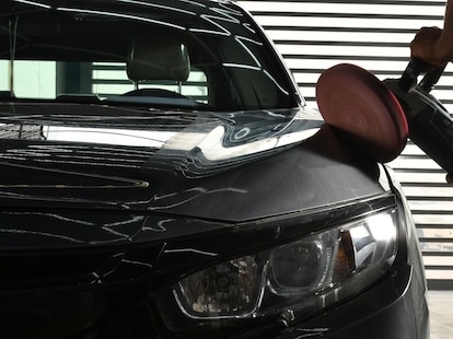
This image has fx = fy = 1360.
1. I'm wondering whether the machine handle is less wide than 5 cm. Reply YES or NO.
NO
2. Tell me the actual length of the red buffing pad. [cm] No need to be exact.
Best guess, 23 cm.
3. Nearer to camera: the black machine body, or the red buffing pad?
Looks like the red buffing pad.
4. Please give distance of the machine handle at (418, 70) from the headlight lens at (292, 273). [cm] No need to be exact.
My estimate is 84 cm.
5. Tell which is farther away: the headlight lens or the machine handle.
The machine handle is further.
